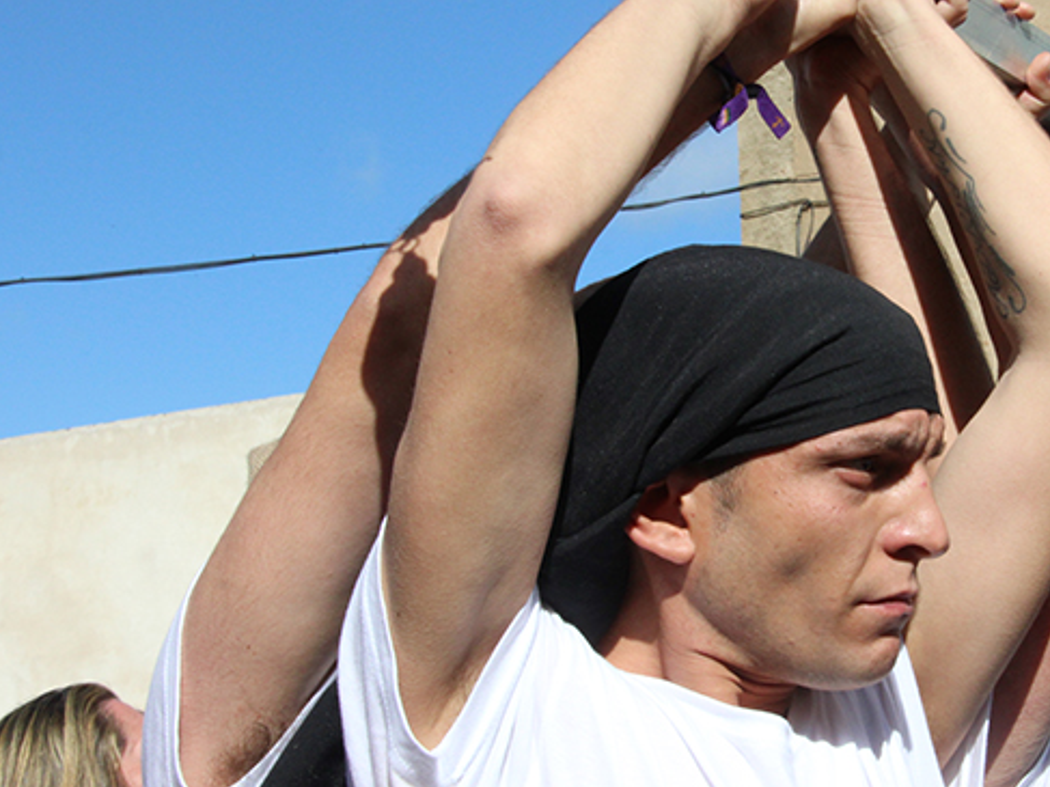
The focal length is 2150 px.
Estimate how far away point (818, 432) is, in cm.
148.9
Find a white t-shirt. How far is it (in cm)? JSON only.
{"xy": [637, 775], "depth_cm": 143.8}
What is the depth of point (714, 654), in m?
1.53
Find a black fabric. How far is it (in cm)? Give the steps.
Location: (712, 389)
Edge pixels: (540, 574), (854, 281)
Size in pixels = sqrt((854 - 540)^2 + (574 - 281)^2) = 429 px
True size: about 29.8 cm
Distance = focal length * true size / size in pixels = 2150 * 29.8 / 429 = 149.3 cm
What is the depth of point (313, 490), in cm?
157.3
